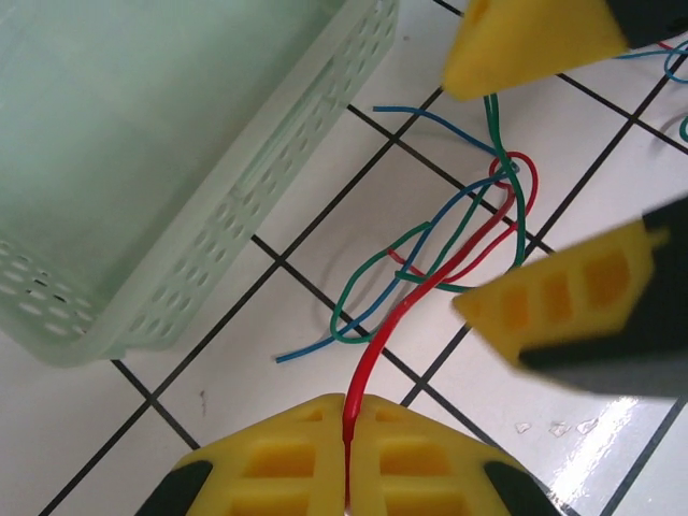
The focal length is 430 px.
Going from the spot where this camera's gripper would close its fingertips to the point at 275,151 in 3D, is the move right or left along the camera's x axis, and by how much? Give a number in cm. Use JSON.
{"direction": "left", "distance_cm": 3.2}

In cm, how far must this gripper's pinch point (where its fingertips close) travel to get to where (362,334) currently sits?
13.1

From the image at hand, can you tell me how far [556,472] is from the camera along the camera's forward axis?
0.656ft

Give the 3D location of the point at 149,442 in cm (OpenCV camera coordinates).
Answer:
(-9.8, 9.3, 21.6)

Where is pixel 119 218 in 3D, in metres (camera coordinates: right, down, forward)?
(-0.131, -0.025, 0.249)

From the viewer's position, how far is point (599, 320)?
3.09 inches

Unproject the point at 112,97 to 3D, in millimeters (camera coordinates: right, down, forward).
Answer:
(-149, -106, 274)

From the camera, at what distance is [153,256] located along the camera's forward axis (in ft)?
0.508

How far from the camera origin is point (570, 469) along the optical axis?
0.200 m

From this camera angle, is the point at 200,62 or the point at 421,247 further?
the point at 200,62

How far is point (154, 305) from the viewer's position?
181 millimetres

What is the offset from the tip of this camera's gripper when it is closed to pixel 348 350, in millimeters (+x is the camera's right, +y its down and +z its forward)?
(2, 13, 128)

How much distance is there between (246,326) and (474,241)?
133 millimetres

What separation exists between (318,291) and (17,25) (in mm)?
287

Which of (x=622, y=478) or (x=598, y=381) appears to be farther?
(x=622, y=478)

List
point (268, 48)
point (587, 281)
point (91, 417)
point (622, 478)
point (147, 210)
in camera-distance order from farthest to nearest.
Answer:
point (268, 48) → point (147, 210) → point (91, 417) → point (622, 478) → point (587, 281)

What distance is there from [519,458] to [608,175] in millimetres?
162

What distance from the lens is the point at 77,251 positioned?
0.244 m

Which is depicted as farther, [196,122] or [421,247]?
[196,122]

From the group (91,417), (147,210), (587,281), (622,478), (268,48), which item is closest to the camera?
(587,281)

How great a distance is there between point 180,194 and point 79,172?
0.068m

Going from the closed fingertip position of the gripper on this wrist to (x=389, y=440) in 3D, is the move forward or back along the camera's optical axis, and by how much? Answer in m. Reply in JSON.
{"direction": "back", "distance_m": 0.022}

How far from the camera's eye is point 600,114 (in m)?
0.250

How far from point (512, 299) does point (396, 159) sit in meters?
0.165

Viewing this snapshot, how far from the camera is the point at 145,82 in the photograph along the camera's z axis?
0.903 feet

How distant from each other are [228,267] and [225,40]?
0.157m

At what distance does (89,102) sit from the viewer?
27.4 centimetres
